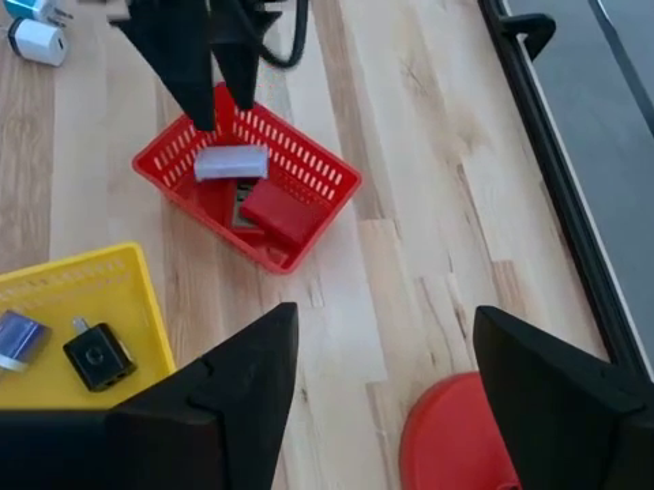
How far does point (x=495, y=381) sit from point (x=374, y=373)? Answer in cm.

Close to 30 centimetres.

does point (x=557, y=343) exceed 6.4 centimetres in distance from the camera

Yes.

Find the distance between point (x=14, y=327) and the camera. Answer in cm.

Looks like 32 centimetres.

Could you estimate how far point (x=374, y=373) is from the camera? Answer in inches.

Close to 15 inches.

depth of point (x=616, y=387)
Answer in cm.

Roughly 6 centimetres.

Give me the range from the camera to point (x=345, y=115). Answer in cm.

48 centimetres from the camera.

